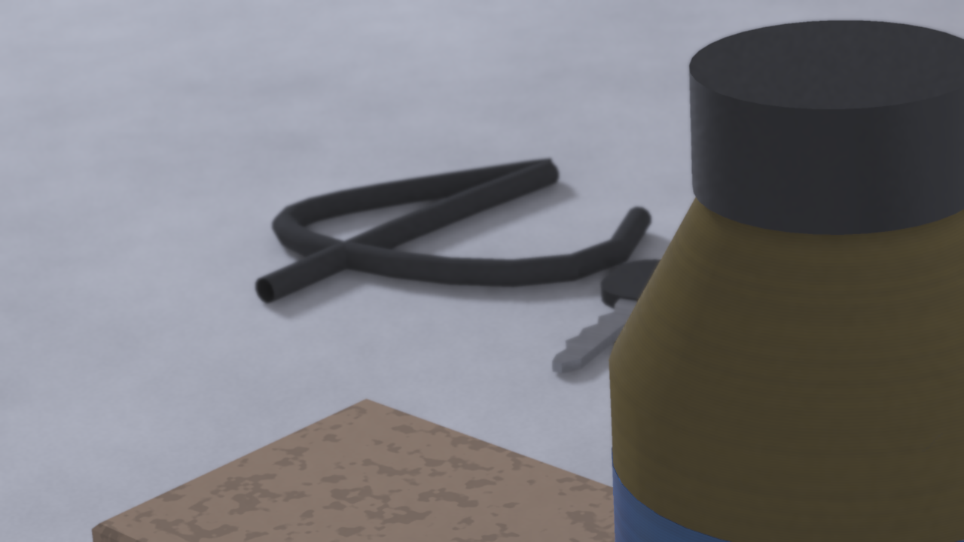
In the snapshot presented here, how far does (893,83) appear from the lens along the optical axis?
0.867ft

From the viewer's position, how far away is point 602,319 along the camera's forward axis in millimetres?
481

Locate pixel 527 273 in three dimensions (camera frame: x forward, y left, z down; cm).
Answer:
(50.2, -0.9, 0.0)

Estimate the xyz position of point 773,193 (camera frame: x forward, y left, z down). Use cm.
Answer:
(26.4, -2.9, -0.8)

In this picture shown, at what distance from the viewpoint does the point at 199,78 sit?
2.093 ft

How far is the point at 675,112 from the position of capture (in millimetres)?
595

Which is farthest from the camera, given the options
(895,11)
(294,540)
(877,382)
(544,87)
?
(895,11)

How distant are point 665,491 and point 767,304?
0.075ft

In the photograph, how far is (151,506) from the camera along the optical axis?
355 mm

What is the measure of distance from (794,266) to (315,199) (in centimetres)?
28.4

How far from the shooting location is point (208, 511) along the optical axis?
0.35 m

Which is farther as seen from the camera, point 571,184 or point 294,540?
point 571,184

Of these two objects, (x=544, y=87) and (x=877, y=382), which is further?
(x=544, y=87)

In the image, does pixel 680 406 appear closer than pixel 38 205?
Yes

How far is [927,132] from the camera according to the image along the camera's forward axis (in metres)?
0.26

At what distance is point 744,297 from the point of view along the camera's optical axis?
0.876ft

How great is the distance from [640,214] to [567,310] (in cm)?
3.9

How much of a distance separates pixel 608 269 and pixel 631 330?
0.23 m

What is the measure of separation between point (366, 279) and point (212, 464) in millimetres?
81

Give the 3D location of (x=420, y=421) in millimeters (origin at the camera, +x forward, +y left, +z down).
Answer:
(375, 9, 21)

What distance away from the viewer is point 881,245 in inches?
10.39

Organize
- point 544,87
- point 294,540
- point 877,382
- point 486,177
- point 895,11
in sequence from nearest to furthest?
point 877,382 < point 294,540 < point 486,177 < point 544,87 < point 895,11

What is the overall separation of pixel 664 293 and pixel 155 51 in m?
0.40
